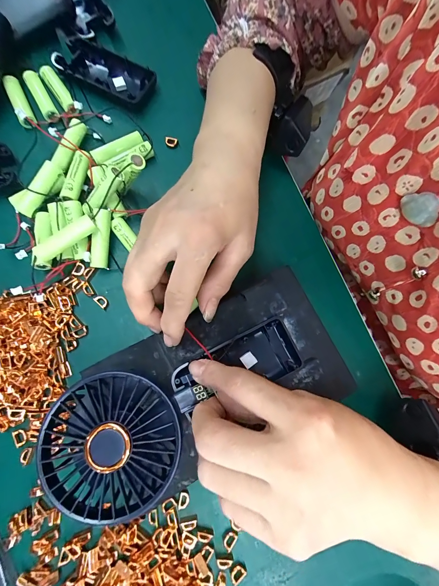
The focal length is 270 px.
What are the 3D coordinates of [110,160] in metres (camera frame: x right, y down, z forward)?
(-0.103, -0.124, 0.250)

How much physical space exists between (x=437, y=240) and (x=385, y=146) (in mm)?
76

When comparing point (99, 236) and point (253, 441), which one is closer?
point (253, 441)

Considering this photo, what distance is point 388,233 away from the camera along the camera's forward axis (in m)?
0.206

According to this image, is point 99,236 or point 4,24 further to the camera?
point 4,24

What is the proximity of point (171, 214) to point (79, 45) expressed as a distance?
0.268 meters

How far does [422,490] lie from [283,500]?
0.082 metres

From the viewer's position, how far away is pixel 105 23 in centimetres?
28.8

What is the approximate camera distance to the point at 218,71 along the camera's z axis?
0.239m

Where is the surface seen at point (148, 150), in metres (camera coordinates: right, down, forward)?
(-0.069, -0.138, 0.258)

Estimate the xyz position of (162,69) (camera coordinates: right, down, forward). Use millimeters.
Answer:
(-134, -527, 627)

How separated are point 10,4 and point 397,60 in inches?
16.13

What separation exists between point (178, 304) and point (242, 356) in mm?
72

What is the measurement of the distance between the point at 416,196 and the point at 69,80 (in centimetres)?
33.9

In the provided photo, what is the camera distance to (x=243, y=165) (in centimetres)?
19.2

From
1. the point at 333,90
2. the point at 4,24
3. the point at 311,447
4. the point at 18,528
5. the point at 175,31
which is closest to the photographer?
the point at 311,447

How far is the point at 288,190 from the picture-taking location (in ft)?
0.876

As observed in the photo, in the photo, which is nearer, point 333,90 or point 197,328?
point 197,328

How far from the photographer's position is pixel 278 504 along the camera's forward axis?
12.6 centimetres

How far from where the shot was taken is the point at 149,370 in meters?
0.216

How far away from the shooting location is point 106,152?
25.4 cm

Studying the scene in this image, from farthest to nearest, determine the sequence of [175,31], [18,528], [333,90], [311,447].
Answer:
[175,31] > [333,90] > [18,528] > [311,447]

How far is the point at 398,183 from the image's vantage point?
0.186 meters
